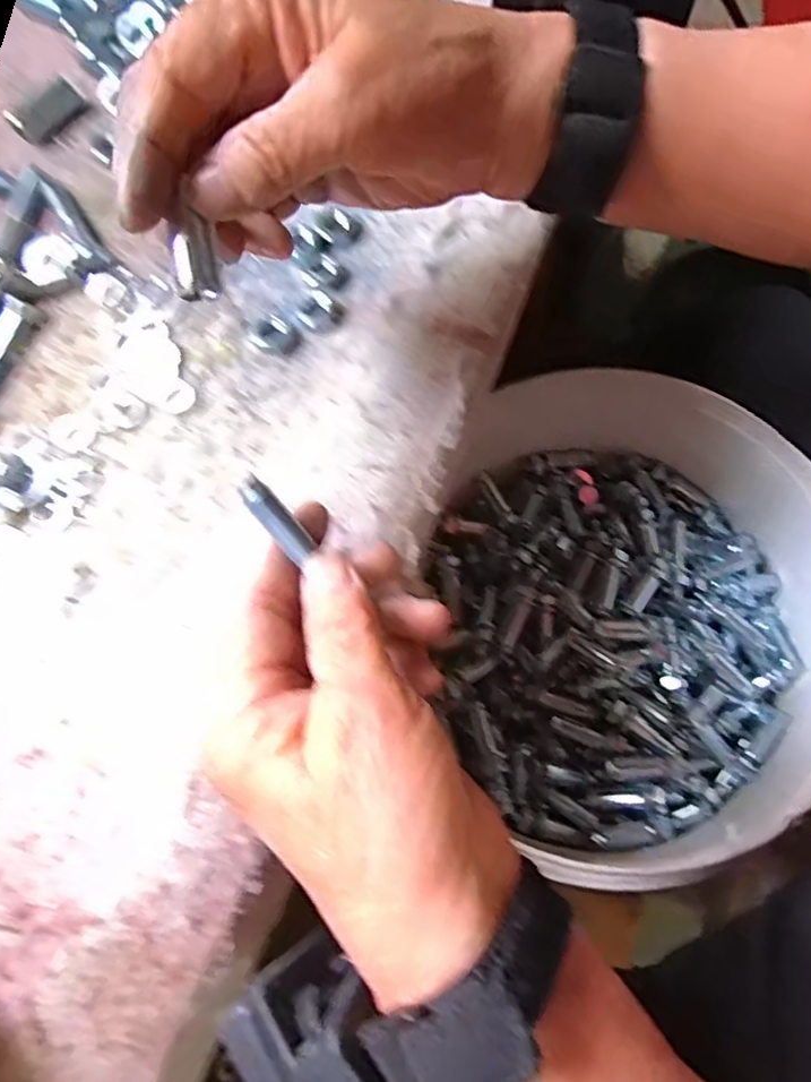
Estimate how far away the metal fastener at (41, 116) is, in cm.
33.7
